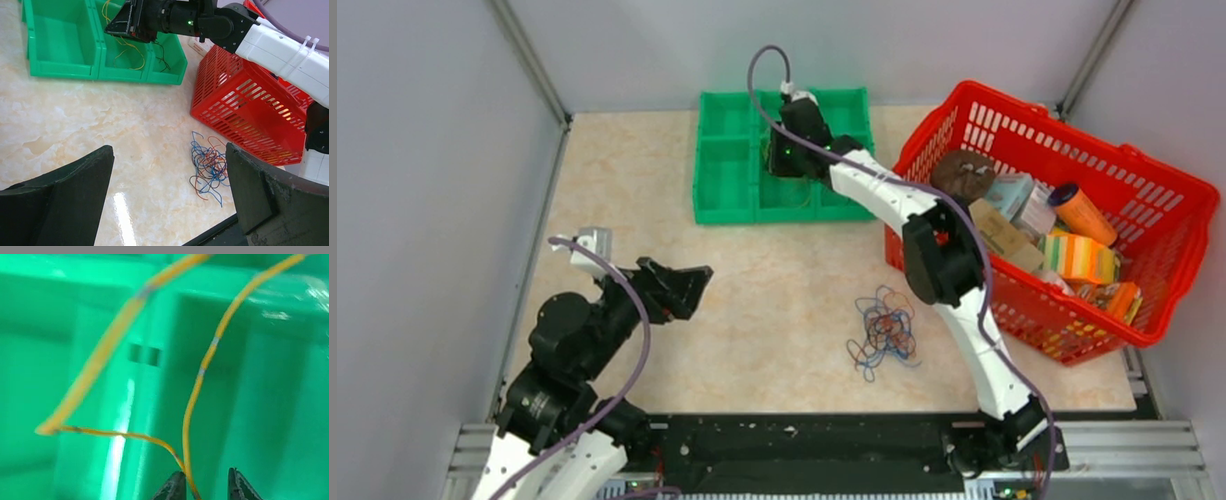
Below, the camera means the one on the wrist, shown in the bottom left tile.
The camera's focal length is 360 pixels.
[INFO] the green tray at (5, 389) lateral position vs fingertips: left: 119 mm
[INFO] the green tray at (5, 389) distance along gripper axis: 73 mm
